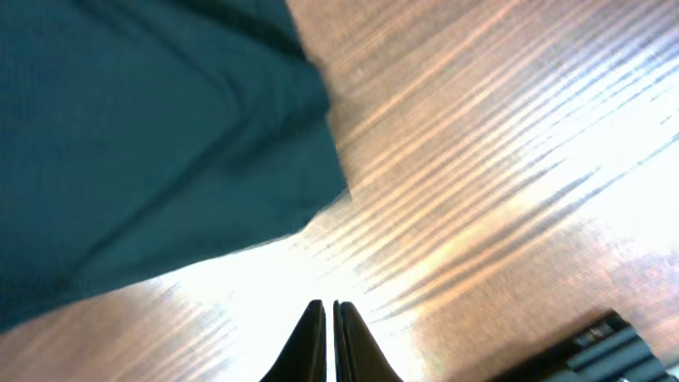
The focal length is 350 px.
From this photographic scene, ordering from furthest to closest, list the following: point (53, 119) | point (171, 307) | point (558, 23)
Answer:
point (171, 307) → point (53, 119) → point (558, 23)

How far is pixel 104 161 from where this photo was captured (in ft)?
0.841

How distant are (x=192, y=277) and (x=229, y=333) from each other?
0.190ft

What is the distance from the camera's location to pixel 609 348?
244 millimetres

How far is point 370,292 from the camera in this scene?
10.55 inches

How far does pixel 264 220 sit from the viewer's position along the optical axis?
25.9cm

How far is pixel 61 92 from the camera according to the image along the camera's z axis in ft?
0.807

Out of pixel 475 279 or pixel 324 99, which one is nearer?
pixel 324 99

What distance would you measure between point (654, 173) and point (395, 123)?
0.577ft

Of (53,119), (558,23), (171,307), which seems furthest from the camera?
(171,307)

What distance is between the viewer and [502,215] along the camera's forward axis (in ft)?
0.800

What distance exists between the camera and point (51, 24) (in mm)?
234

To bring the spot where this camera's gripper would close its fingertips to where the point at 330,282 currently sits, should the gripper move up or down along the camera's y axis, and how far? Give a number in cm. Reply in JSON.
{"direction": "down", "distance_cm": 3.8}

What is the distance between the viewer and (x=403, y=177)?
24.3cm

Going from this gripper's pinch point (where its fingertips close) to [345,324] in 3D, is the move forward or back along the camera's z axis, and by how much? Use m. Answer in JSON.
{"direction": "back", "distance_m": 0.019}

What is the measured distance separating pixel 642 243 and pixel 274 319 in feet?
0.914

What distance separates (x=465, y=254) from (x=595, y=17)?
171 millimetres

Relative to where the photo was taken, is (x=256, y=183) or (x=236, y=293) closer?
(x=256, y=183)

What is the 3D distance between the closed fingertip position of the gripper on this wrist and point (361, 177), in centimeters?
15.8

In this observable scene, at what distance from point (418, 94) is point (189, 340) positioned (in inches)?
10.71

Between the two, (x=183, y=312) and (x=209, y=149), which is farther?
(x=183, y=312)

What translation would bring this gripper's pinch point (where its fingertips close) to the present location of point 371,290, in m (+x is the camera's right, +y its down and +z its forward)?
(0.028, 0.043, 0.173)

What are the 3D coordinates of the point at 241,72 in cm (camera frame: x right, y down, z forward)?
(-6.3, -7.9, 23.0)

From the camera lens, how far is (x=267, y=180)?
24.9 centimetres

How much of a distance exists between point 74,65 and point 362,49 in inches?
7.95

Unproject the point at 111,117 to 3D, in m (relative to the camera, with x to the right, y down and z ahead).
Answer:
(-0.162, -0.053, 0.247)

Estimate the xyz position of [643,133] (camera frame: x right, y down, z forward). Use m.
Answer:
(0.200, -0.037, 0.222)
